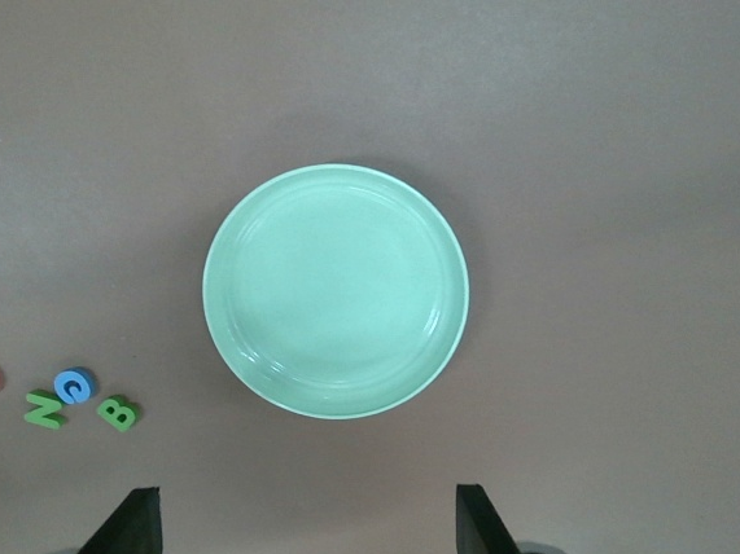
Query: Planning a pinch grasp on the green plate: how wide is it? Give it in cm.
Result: 19.5 cm
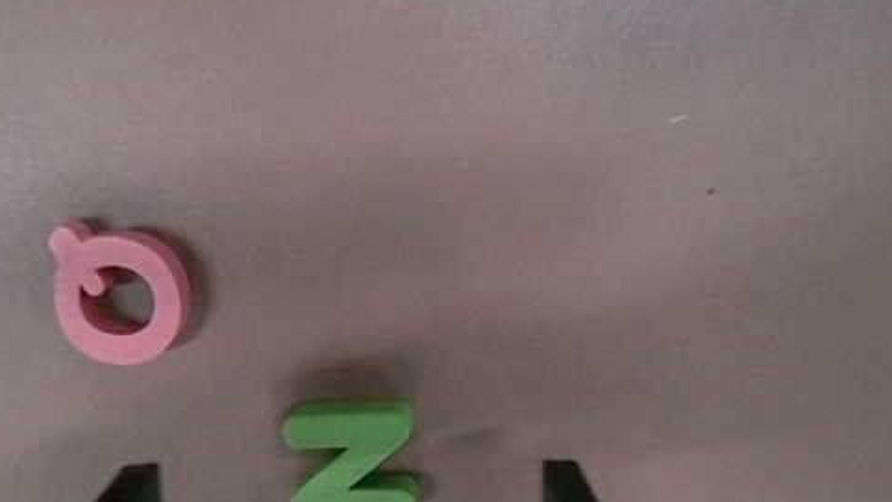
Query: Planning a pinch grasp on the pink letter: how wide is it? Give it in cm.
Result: 3.3 cm
